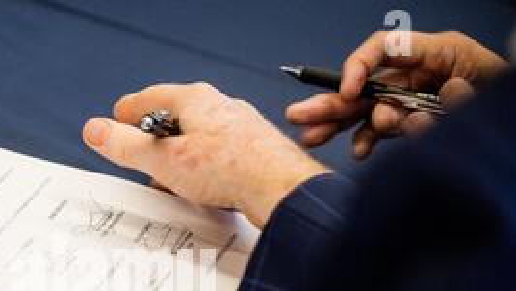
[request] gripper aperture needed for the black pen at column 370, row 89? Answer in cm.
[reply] 1.3 cm
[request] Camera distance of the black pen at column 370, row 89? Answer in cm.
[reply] 108.0 cm
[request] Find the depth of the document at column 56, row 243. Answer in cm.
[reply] 96.4 cm
